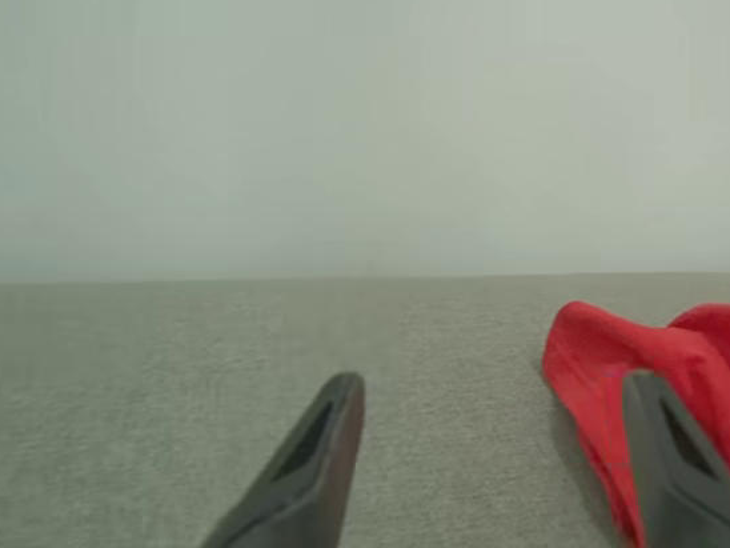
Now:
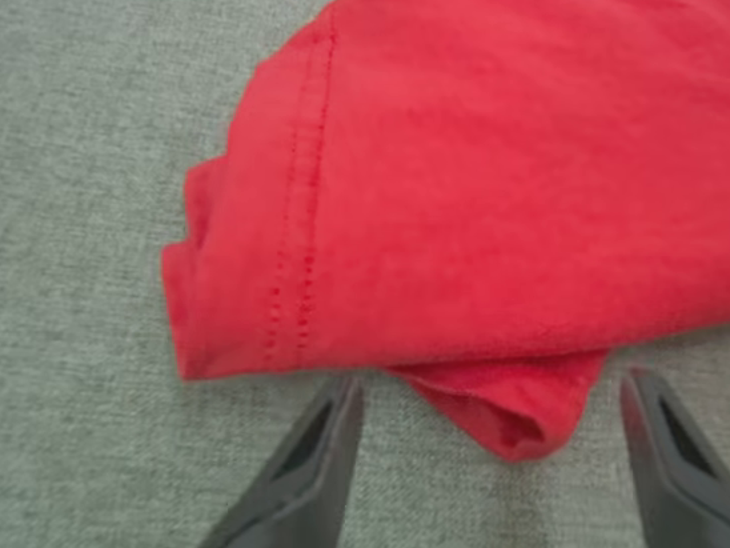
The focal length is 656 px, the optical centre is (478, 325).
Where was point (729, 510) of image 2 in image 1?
on the gripper
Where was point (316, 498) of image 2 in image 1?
on the gripper
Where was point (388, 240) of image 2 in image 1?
out of view
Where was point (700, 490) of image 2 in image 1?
on the gripper
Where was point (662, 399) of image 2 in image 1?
on the gripper
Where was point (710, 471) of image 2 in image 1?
on the gripper
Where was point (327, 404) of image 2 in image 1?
on the gripper
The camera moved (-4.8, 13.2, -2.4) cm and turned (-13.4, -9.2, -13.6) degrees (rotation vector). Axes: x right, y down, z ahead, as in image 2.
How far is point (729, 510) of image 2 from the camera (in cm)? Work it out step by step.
Same point in image 1: it moves with the camera, so can't triangulate
Depth by eye ≈ 7.7 cm
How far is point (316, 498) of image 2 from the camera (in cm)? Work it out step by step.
Same point in image 1: it moves with the camera, so can't triangulate
Depth by eye ≈ 8.4 cm
